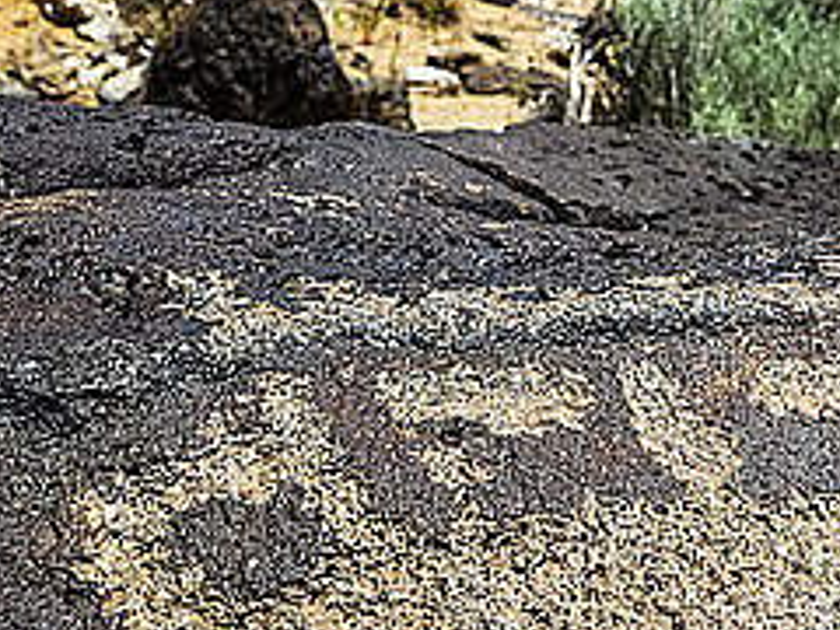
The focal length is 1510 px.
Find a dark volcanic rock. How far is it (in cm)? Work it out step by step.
Location: (253, 54)
Edge pixels: (166, 40), (348, 78)
Size in pixels = √((348 - 166)² + (78 - 40)²) = 186 px
Real size ≈ 36.5 cm
Depth = focal length · real size / size in pixels = 1510 · 36.5 / 186 = 296.3 cm
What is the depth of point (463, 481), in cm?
128.9
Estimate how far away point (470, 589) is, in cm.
123.0
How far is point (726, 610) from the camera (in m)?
1.245
